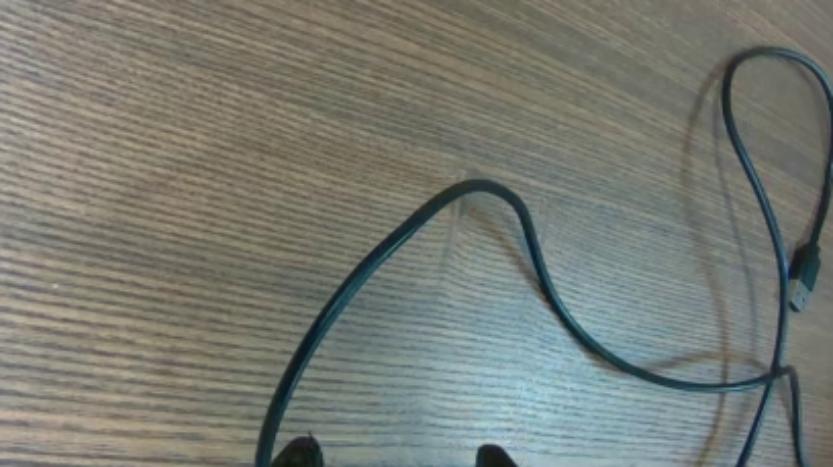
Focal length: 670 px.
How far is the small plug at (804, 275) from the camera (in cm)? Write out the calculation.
Actual size ≈ 2.9 cm
Endpoints: (804, 245), (804, 306)
Size in pixels = 306 - 245 = 61 px
Distance from the camera = focal length × actual size / size in pixels = 670 × 2.9 / 61 = 31.9 cm
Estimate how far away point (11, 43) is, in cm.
14.6
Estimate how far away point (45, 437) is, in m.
0.15
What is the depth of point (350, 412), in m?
0.19
